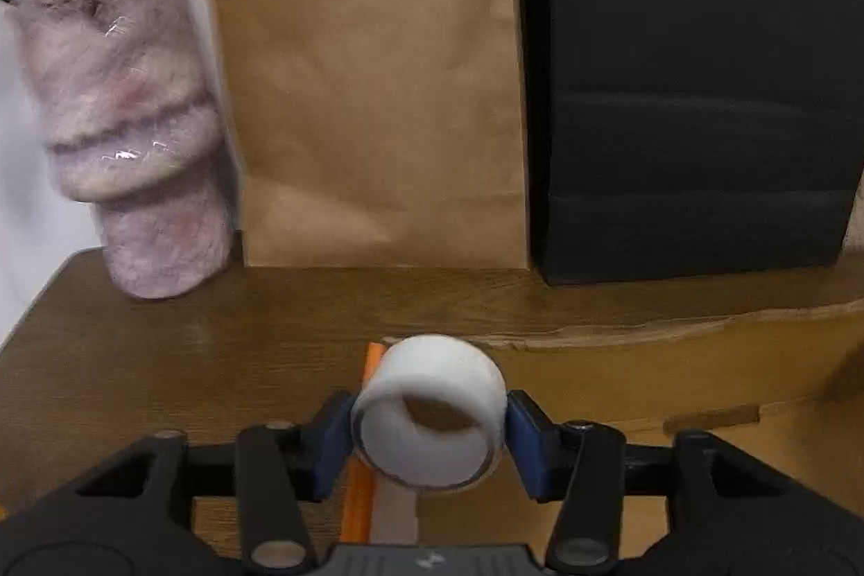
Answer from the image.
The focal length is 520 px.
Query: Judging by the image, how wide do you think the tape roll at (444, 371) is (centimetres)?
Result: Approximately 4.0cm.
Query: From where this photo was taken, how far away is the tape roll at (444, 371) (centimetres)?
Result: Approximately 13.4cm.
